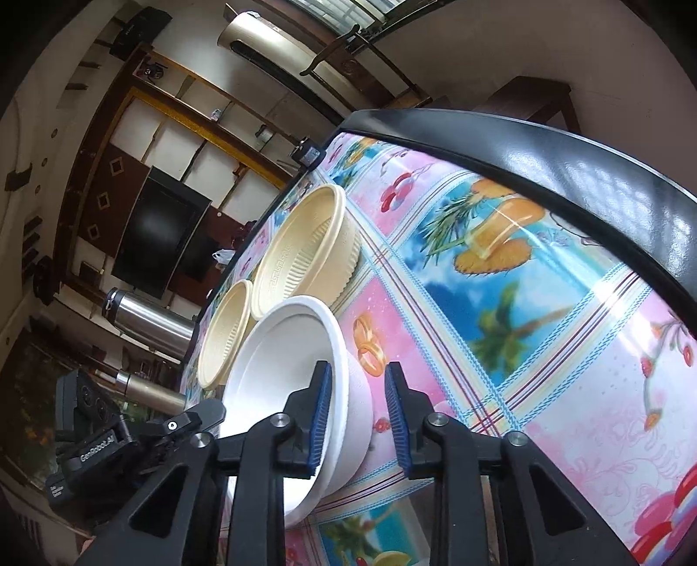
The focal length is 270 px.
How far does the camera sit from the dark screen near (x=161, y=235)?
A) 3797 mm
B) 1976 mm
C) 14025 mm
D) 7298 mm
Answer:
B) 1976 mm
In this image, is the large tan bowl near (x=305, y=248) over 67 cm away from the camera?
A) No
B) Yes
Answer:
A) No
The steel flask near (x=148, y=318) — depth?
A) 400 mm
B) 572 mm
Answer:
B) 572 mm
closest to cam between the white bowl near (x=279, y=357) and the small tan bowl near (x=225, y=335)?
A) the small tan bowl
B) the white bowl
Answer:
B) the white bowl
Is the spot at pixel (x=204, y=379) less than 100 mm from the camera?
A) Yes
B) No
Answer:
B) No
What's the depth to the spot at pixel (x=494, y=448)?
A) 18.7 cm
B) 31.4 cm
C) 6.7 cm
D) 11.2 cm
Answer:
C) 6.7 cm
